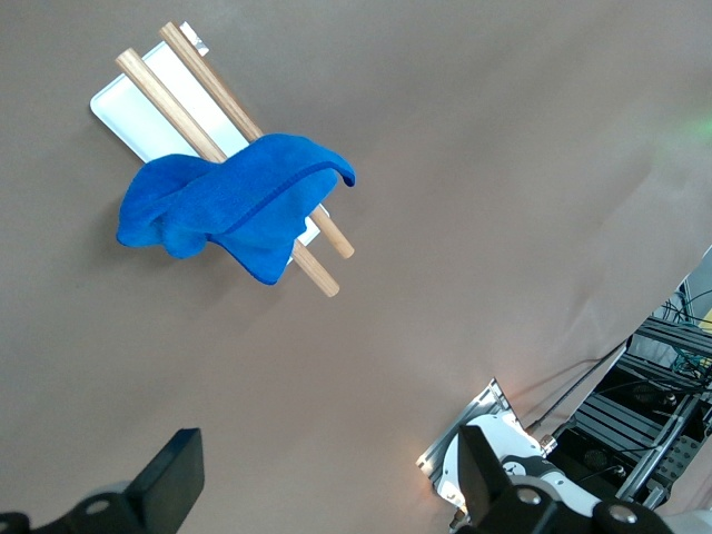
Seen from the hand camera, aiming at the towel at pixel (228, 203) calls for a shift up.
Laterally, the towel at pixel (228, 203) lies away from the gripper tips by 8.2 centimetres to the left.
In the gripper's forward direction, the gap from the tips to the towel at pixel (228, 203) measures 14.7 centimetres.
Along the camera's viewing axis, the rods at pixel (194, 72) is 31.8 centimetres out.
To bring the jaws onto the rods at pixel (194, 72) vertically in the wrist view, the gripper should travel 19.6 centimetres up.
